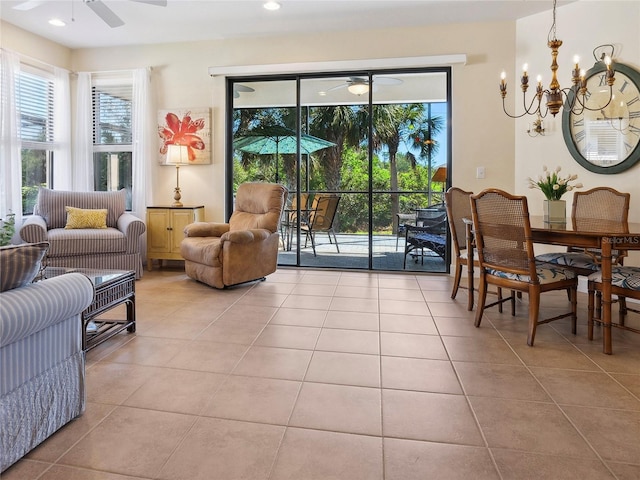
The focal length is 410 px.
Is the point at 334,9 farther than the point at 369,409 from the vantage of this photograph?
Yes

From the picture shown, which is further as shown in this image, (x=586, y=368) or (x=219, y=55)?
(x=219, y=55)

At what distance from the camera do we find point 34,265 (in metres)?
1.39

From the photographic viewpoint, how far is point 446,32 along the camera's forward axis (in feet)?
15.0

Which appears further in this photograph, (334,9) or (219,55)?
(219,55)

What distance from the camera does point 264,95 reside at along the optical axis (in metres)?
5.18

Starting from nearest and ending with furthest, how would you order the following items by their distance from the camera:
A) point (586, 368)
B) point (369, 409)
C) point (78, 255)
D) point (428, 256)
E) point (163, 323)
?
1. point (369, 409)
2. point (586, 368)
3. point (163, 323)
4. point (78, 255)
5. point (428, 256)

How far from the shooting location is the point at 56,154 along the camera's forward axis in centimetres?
525

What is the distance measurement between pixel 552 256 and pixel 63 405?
11.1 ft

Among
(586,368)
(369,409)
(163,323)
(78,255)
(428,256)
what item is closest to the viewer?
(369,409)

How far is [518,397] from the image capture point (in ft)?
6.16

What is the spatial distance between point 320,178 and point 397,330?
2.71 metres

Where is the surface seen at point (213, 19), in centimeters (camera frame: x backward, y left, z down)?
(-442, 114, -236)

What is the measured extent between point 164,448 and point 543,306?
3093 millimetres

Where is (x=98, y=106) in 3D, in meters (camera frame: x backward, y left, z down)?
(-5.38, 2.88, -1.74)

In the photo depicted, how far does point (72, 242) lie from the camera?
4.11 m

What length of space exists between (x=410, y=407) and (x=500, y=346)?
1.02m

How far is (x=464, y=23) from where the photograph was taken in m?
4.49

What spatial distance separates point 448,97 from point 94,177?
4.53m

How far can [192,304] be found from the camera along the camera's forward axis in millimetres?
3459

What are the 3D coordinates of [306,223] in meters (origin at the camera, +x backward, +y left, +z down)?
(-5.22, 0.17, -0.21)

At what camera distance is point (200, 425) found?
1.64m

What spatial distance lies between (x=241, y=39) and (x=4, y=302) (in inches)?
178
